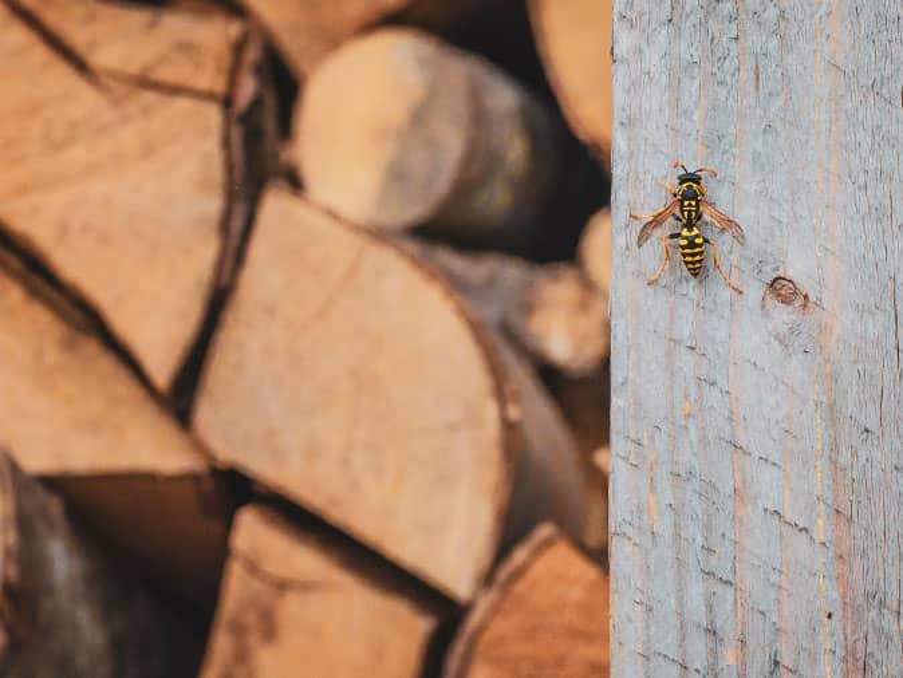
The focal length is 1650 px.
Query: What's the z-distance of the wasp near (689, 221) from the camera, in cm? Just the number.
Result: 26.1
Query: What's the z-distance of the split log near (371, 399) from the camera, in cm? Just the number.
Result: 52.4
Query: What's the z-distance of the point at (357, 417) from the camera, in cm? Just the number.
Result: 52.6
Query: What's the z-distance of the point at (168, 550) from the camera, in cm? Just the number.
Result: 59.8
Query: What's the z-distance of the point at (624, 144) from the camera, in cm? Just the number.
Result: 26.8
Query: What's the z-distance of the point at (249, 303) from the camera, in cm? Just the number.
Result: 55.1
